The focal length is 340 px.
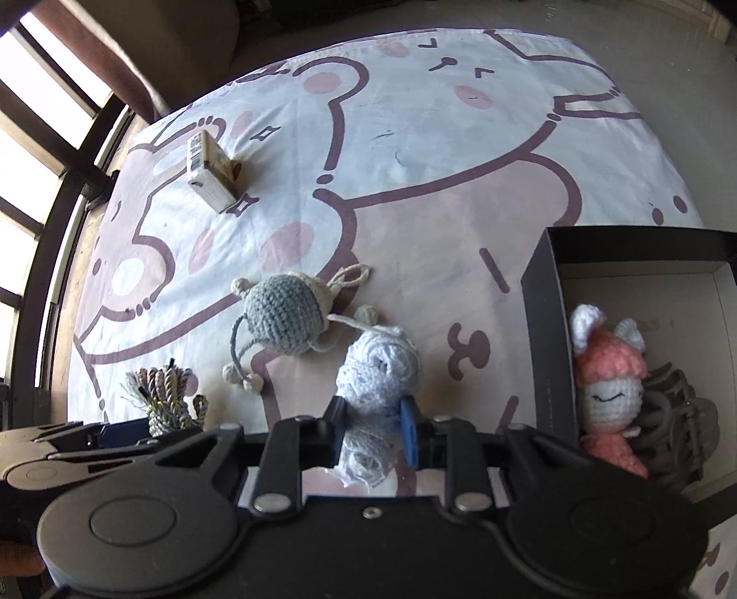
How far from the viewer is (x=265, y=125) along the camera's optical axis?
0.323 metres

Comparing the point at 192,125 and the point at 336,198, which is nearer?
the point at 336,198

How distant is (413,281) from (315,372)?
91mm

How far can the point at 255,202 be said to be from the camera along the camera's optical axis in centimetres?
28.5

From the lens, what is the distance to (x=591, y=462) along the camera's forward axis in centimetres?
6.6

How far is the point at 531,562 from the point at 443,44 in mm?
466

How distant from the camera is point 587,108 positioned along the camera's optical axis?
0.253m

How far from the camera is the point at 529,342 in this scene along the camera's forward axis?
20.7 cm

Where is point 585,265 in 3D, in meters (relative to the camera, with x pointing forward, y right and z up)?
(0.189, 0.135, 0.036)

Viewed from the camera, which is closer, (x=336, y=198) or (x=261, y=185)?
(x=336, y=198)

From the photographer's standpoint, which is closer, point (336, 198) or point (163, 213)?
point (336, 198)

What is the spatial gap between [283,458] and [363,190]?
23.6 centimetres

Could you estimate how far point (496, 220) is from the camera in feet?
0.768

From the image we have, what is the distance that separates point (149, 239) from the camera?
1.032 ft

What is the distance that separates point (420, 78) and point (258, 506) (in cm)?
39.1

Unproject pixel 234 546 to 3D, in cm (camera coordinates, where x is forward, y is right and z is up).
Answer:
(4.4, -2.3, -3.7)

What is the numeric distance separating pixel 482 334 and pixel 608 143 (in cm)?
23.5

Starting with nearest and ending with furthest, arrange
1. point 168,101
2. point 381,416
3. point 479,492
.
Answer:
point 479,492 → point 381,416 → point 168,101

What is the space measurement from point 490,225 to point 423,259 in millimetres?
57

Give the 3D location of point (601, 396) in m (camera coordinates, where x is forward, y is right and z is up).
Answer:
(0.144, 0.114, -0.037)

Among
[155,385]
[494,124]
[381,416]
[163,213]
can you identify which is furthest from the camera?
[163,213]

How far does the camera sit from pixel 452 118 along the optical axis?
274mm

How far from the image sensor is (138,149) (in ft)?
1.280
